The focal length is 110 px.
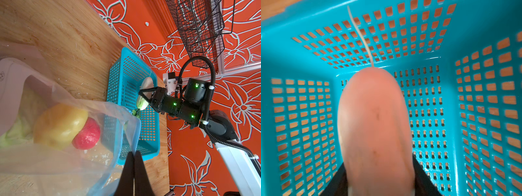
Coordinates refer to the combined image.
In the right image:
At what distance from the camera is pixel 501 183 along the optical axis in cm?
11.5

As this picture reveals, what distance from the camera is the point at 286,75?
128 millimetres

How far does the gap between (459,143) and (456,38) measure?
0.130m

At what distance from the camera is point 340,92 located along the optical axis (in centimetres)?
19.8

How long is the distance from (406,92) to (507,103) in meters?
0.107

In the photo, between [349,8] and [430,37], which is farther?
[430,37]

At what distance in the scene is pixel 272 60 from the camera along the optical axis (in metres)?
0.113

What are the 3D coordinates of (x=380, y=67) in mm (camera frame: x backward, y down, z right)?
(-183, -48, -19)

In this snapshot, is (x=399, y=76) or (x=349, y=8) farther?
(x=399, y=76)

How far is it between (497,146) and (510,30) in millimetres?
93

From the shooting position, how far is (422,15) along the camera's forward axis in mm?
106

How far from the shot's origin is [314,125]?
0.586 feet

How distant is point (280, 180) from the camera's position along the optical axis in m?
0.118

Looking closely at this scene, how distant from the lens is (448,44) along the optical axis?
144 mm

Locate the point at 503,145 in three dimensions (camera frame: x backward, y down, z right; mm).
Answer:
(-108, 39, 96)

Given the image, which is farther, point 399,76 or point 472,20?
point 399,76

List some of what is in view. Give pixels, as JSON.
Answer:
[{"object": "white radish", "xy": [374, 118]}]

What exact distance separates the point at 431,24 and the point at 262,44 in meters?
0.179
